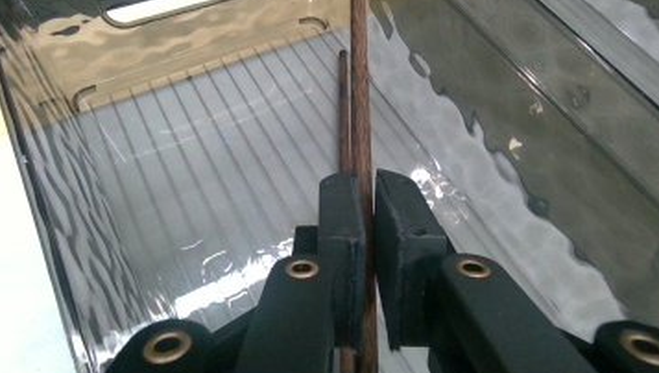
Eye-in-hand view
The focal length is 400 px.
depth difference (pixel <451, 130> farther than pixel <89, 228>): 5.2 cm
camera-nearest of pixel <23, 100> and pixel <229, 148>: pixel <23, 100>
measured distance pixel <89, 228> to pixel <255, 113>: 10.1 cm
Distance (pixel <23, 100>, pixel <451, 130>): 16.5 cm
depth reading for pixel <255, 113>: 20.9 cm
